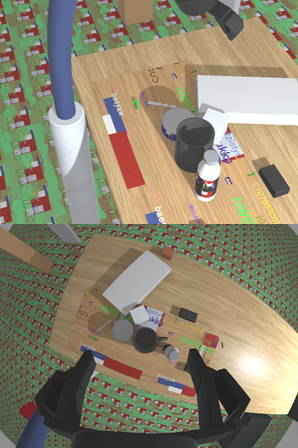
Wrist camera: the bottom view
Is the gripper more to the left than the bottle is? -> yes
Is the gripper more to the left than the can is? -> no
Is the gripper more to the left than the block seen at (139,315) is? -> no
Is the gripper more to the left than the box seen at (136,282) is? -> no
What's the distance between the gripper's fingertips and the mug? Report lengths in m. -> 0.390
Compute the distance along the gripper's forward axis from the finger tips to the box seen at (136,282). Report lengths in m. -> 0.412
